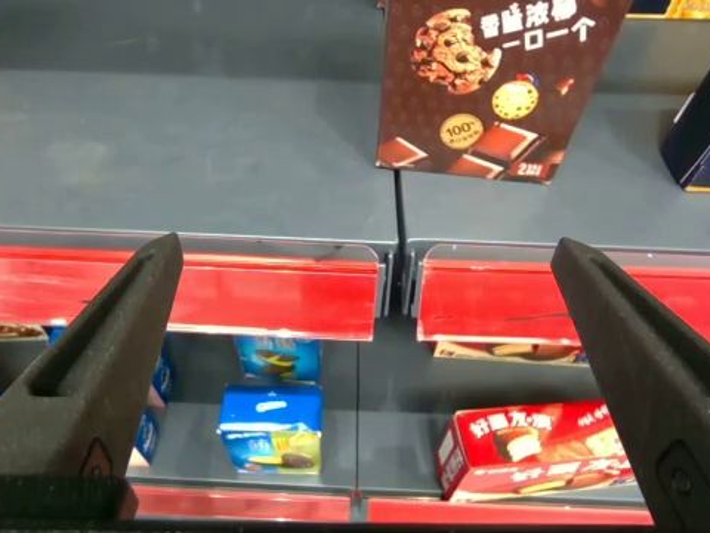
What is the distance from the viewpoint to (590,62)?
196mm

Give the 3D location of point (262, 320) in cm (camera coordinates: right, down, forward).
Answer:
(-4.4, 2.6, 23.0)

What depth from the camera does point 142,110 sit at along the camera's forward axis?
0.281m

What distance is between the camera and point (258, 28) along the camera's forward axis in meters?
0.350

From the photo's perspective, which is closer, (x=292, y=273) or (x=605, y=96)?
(x=292, y=273)

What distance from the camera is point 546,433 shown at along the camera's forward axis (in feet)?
1.543

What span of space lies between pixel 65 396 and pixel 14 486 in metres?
0.018

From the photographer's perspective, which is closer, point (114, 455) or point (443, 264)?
point (114, 455)

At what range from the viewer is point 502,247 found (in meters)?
0.219

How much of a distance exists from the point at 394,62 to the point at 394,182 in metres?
0.060

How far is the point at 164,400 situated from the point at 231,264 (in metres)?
0.433

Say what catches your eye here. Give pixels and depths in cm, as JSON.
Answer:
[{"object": "brown box", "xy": [494, 82], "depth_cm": 20.7}]

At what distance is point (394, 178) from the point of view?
0.813 ft

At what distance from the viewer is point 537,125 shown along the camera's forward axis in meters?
0.220

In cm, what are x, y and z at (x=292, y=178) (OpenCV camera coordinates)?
(-3.2, -4.5, 24.5)

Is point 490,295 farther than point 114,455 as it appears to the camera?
Yes

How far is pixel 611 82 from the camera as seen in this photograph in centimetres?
31.1

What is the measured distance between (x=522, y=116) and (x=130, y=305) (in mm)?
187
